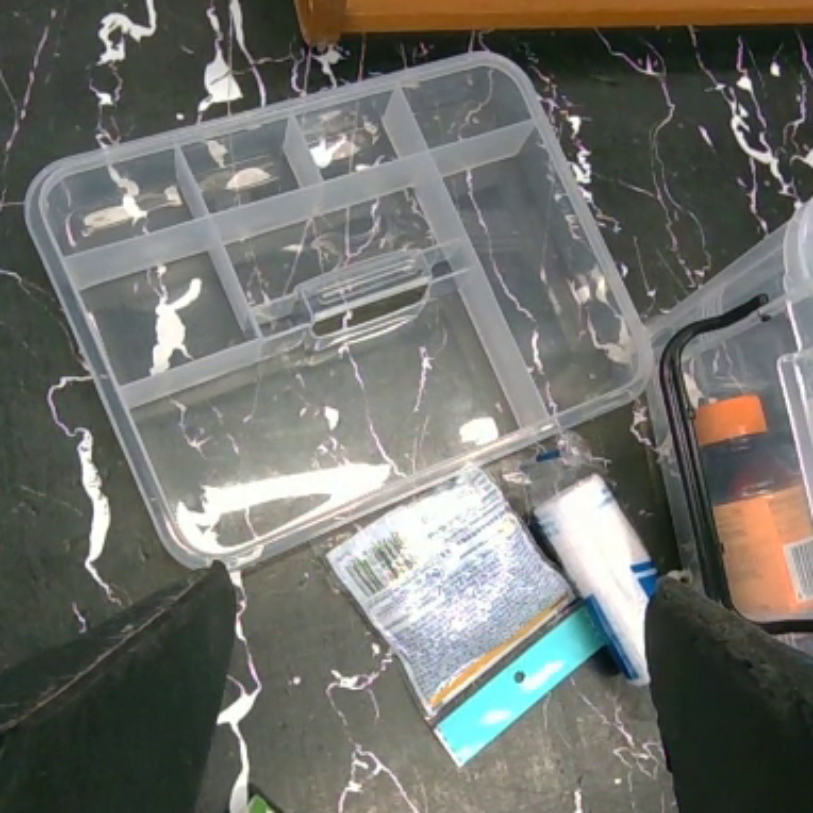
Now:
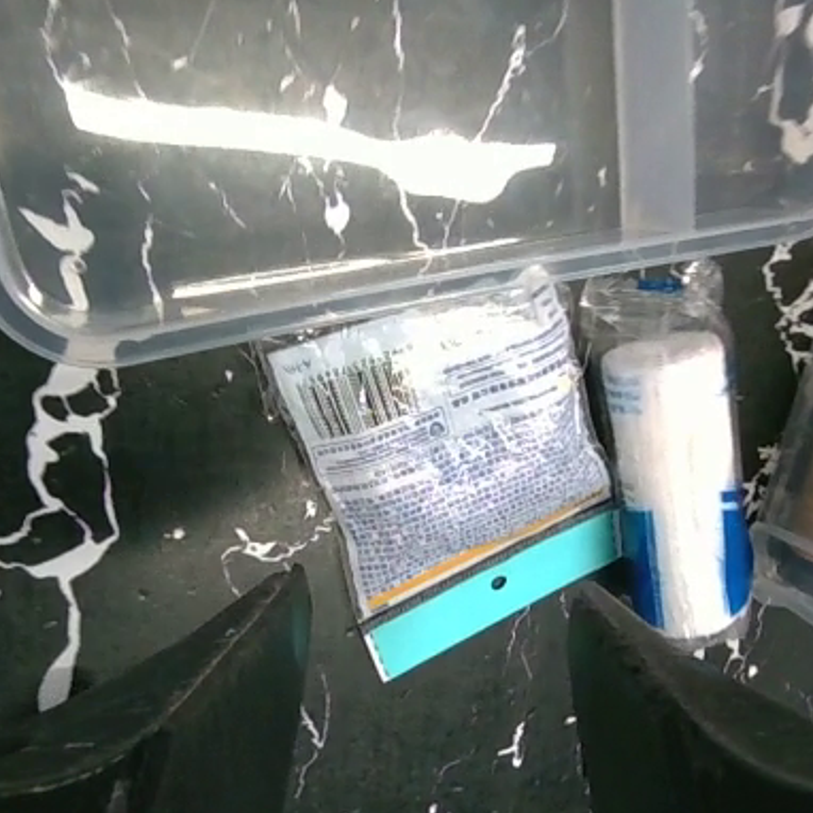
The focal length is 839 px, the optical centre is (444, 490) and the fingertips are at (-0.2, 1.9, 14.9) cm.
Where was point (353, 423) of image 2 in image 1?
[383, 580]
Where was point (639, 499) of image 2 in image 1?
[584, 588]
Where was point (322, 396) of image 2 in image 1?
[361, 570]
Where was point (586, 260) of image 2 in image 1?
[495, 450]
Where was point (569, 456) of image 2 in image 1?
[529, 571]
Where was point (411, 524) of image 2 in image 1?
[439, 638]
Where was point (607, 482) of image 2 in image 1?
[568, 586]
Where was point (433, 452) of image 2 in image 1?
[438, 588]
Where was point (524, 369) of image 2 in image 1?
[478, 522]
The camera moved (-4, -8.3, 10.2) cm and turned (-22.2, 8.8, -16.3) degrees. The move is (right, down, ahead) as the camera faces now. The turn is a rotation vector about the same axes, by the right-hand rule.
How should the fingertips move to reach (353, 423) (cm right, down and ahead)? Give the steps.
In image 1: (383, 580)
Lens distortion: small
Without the rotation = (383, 580) rotated by (22.2, -8.8, 16.3) degrees = (270, 208)
Parallax in y = 208 - 423 = -215 px
Pixels from centre = 208 - 490 = -282 px
Depth = (focal length * move down - pixels from centre * move ahead) / parallax = (839 * (-8.3) - (-282) * 10.2) / (-215) = (-6963.7 - (-2876.4)) / (-215) = -4087.3 / (-215) = 19.0 cm
Right of the camera = (x - centre x) * depth / focal length = (353 - 444) * 19.0 / 839 = -2.1 cm
Down from the camera = (y - centre y) * depth / focal length = (423 - 490) * 19.0 / 839 = -1.5 cm
Offset = (right, down, depth) - fingertips = (-2.1, -1.5, 19.0) - (-0.2, 1.9, 14.9) = (-1.9, -3.4, 4.1) cm
If I closed now, would that point be between the fingertips? no
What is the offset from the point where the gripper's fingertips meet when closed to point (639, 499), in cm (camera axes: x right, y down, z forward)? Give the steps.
In image 1: (584, 588)
Lens distortion: small
Without the rotation = (584, 588) rotated by (22.2, -8.8, 16.3) degrees = (469, 279)
Parallax in y = 279 - 499 = -220 px
Pixels from centre = 279 - 490 = -211 px
Depth = (focal length * move down - pixels from centre * move ahead) / parallax = (839 * (-8.3) - (-211) * 10.2) / (-220) = (-6963.7 - (-2152.2)) / (-220) = -4811.5 / (-220) = 21.9 cm
Right of the camera = (x - centre x) * depth / focal length = (639 - 444) * 21.9 / 839 = 5.1 cm
Down from the camera = (y - centre y) * depth / focal length = (499 - 490) * 21.9 / 839 = 0.2 cm
Offset = (right, down, depth) - fingertips = (5.1, 0.2, 21.9) - (-0.2, 1.9, 14.9) = (5.3, -1.7, 7.0) cm
If I closed now, would that point be between the fingertips? no
